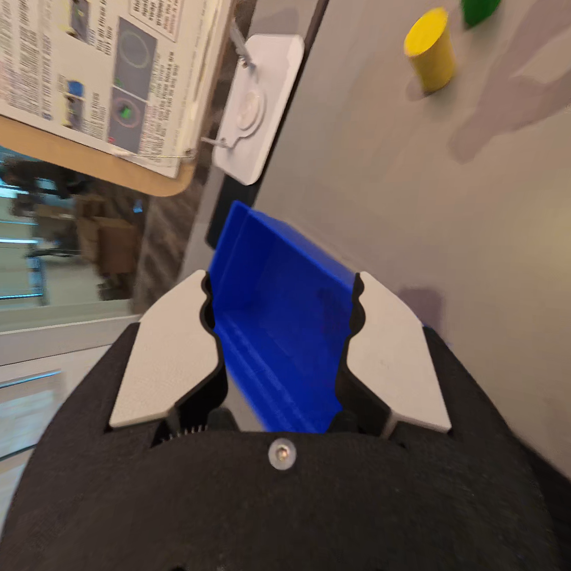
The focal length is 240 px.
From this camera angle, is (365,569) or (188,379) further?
(188,379)

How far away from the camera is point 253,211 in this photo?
12.22 inches

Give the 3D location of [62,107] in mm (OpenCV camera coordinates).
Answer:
(-256, -204, 275)

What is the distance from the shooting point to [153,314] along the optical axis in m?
0.091

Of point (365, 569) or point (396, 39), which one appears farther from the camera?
point (396, 39)

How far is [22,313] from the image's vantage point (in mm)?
2497

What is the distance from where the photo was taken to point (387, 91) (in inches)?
11.31

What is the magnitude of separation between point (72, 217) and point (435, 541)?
5.626 metres

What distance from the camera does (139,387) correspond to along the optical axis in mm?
65

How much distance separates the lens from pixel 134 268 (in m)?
3.109

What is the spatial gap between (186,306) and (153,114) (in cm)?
33.3

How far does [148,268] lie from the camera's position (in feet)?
9.054

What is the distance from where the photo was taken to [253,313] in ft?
1.514

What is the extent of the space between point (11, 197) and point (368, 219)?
21.094 feet

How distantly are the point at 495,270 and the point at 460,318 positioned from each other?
0.183 feet

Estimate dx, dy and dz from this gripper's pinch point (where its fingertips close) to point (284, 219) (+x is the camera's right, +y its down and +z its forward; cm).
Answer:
(0.0, -10.3, 25.9)

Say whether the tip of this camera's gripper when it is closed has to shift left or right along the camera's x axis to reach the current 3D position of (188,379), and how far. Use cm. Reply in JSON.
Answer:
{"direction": "left", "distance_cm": 2.7}

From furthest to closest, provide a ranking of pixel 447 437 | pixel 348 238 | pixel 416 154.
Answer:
pixel 348 238, pixel 416 154, pixel 447 437

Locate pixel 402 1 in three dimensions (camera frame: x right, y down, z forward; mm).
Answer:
(133, -322, 272)

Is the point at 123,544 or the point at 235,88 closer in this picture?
the point at 123,544

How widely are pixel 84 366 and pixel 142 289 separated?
40.48 inches

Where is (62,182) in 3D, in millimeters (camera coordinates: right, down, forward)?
(-3828, -1772, 4120)

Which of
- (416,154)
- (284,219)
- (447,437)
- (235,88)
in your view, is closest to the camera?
(447,437)

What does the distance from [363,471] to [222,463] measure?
2.8 centimetres

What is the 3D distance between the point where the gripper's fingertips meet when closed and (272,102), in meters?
0.398

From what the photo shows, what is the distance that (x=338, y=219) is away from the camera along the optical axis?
338mm

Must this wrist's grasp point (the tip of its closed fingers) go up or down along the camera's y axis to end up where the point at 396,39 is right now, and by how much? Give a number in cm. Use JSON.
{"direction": "up", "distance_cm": 27.7}
